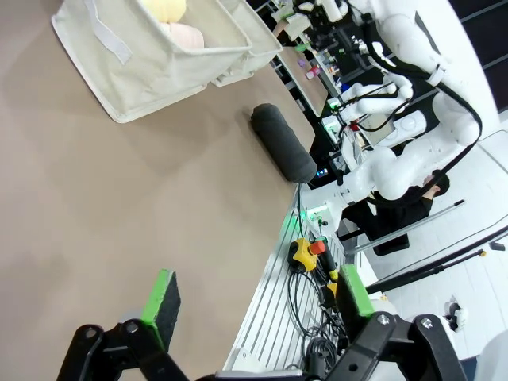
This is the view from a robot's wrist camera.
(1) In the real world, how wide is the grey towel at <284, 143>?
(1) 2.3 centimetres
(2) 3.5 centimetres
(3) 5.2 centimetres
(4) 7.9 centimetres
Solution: 4
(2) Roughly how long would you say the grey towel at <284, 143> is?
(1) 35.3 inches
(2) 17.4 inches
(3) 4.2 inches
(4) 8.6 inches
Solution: 4
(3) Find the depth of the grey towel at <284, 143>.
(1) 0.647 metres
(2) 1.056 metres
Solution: 1
